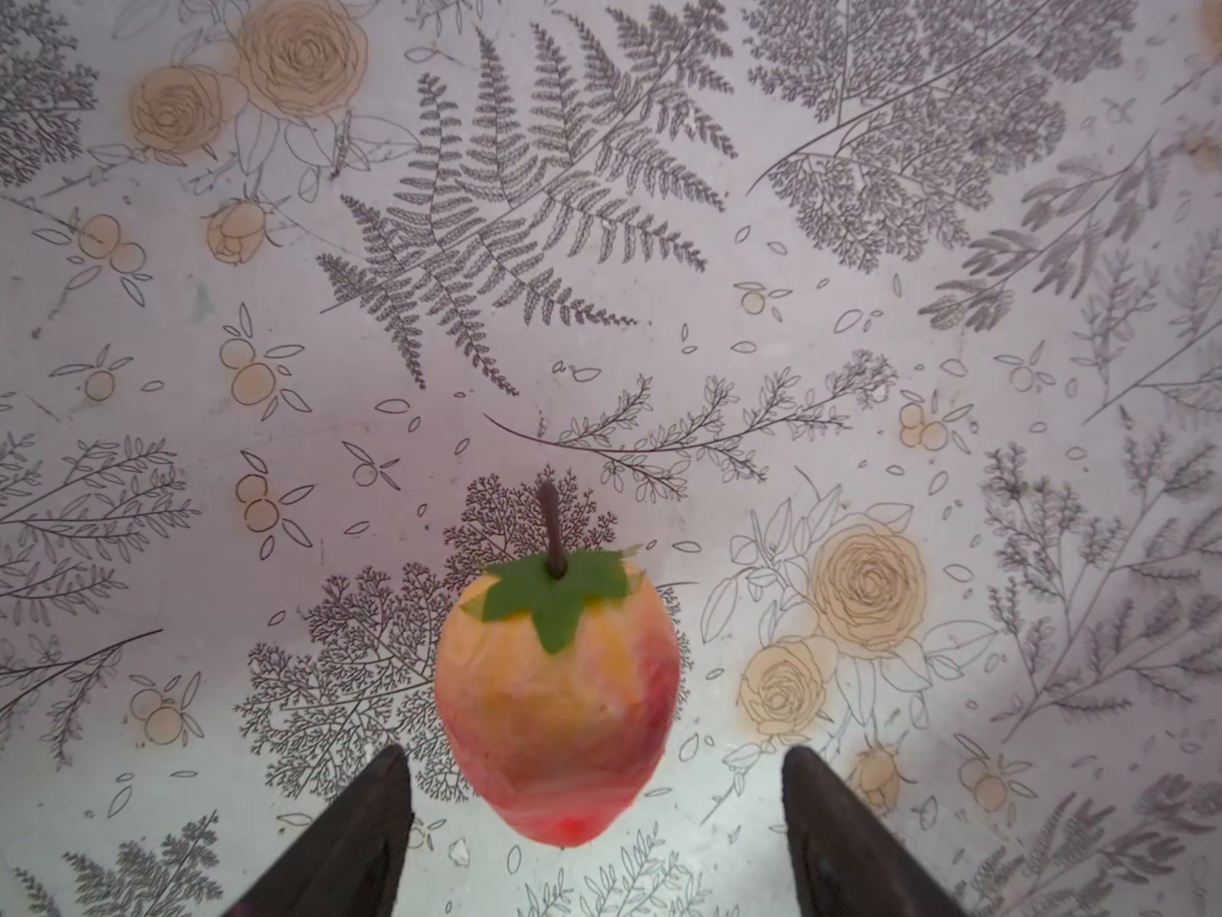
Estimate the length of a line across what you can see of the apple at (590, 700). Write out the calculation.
Physical size ~ 5.8 cm
Endpoints: (457, 603), (663, 753)
Apparent size = sqrt((663 - 457)**2 + (753 - 603)**2) = 255 px
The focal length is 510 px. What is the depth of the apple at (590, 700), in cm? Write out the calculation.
Distance from the camera = focal length * physical size / apparent size = 510 * 5.8 / 255 = 11.6 cm
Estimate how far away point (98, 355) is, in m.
0.151
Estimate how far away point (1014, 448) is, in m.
0.169
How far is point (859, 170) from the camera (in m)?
0.171
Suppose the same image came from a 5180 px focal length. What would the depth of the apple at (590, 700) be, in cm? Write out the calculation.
Distance from the camera = focal length * physical size / apparent size = 5180 * 5.8 / 255 = 117.8 cm
